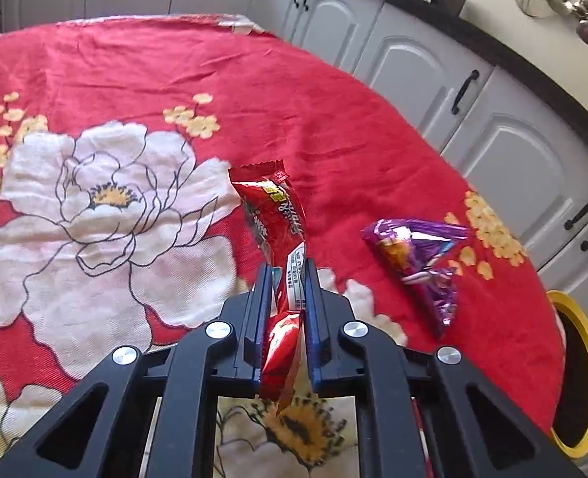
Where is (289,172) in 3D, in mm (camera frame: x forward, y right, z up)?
(200, -3, 44)

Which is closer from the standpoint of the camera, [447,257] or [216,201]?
[216,201]

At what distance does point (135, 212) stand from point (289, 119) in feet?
0.516

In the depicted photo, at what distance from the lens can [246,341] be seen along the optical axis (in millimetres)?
81

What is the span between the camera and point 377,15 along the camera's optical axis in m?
0.685

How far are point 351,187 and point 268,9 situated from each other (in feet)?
4.317

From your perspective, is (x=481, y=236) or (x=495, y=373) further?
(x=481, y=236)

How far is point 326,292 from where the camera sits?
0.101m

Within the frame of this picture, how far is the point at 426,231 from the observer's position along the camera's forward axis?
0.564 ft

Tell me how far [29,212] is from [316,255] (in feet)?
0.526

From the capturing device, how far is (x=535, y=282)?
218 millimetres

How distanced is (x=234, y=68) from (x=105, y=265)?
251 millimetres

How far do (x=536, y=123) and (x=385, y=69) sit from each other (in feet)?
1.516

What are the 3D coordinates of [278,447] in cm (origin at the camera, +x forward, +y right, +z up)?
(10.1, -0.5, -8.5)

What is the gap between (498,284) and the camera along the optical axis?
211 mm

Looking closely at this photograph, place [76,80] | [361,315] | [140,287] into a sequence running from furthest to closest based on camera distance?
[76,80] → [361,315] → [140,287]

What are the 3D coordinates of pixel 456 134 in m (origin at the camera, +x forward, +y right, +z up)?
(0.630, 0.401, 0.241)

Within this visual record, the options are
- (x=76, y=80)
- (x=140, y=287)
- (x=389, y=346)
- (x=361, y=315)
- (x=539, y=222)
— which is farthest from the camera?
(x=539, y=222)

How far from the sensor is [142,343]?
109 mm

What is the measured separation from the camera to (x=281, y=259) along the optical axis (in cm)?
12.0

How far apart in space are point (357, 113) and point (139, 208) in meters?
0.236

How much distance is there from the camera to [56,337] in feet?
0.299

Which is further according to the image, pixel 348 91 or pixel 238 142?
pixel 348 91
